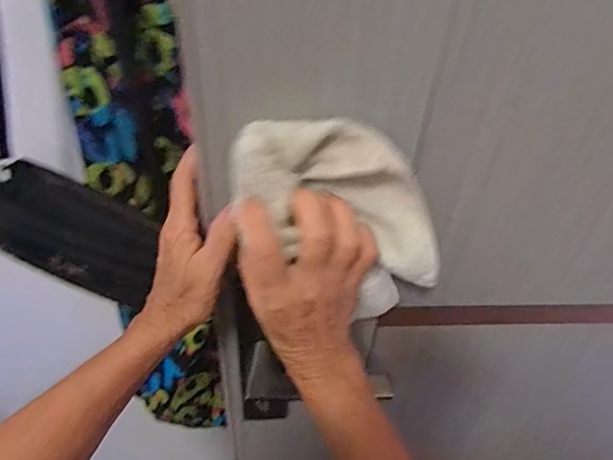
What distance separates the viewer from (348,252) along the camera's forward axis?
31.4cm

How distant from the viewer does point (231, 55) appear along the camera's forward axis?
28.8cm

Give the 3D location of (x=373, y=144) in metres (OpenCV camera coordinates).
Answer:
(0.043, -0.054, 0.304)

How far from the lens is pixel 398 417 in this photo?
1036 mm

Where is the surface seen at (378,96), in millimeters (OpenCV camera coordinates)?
(46, -85, 305)

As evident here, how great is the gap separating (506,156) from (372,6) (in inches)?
5.83

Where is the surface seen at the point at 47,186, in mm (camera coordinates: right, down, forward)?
(-244, -41, 462)

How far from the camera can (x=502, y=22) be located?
282 millimetres

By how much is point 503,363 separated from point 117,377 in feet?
2.784

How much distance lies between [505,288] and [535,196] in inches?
4.42

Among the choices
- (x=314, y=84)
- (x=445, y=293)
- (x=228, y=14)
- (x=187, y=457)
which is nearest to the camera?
(x=228, y=14)

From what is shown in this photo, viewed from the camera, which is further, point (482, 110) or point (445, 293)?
point (445, 293)

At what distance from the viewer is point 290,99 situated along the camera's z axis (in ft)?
1.008

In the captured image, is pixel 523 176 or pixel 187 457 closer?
pixel 523 176

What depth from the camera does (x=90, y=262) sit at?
45.6 centimetres

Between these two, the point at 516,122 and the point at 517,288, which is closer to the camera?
the point at 516,122

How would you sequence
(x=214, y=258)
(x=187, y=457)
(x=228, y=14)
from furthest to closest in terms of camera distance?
1. (x=187, y=457)
2. (x=214, y=258)
3. (x=228, y=14)

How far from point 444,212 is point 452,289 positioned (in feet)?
0.320

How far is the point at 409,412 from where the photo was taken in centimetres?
104.3

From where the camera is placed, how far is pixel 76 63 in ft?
1.302

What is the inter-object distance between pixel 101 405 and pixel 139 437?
44.17 inches

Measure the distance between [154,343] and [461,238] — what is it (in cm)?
25.3

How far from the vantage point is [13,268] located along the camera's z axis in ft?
2.509
